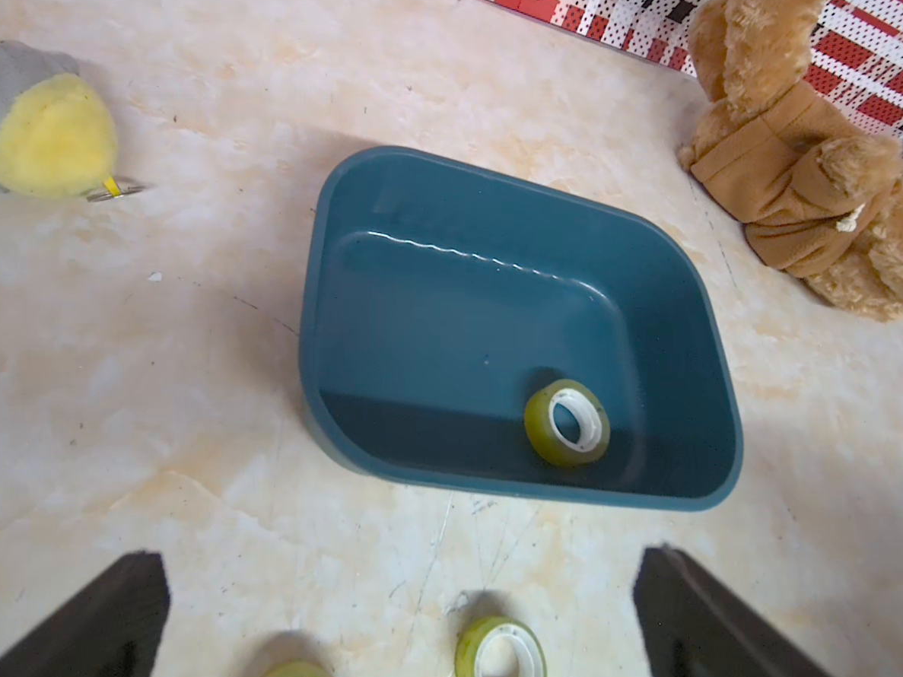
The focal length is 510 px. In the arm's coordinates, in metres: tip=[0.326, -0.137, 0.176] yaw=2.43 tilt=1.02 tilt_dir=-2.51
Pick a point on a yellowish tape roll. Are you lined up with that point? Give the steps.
Yellowish tape roll: at (567, 395)
Where the gripper would land if lowered straight down: (273, 587)
Offset right in the picture ~ 0.159 m
Offset up in the picture ~ 0.094 m
Picture right, in the arm's axes = (cos(yaw), sin(yaw)) = (cos(2.43), sin(2.43)) = (-0.757, 0.653)
Picture up, in the arm's axes = (-sin(yaw), cos(yaw)) = (-0.653, -0.757)
Move = offset right * picture right + offset up * picture up = 0.159 * (-0.757, 0.653) + 0.094 * (-0.653, -0.757) = (-0.182, 0.033) m
Target = tip + move = (0.326, -0.137) + (-0.182, 0.033) = (0.144, -0.104) m
Distance to move = sqrt((-0.182)**2 + 0.033**2) = 0.185 m
Lined up (within 0.02 m)? 0.185 >= 0.02, so no
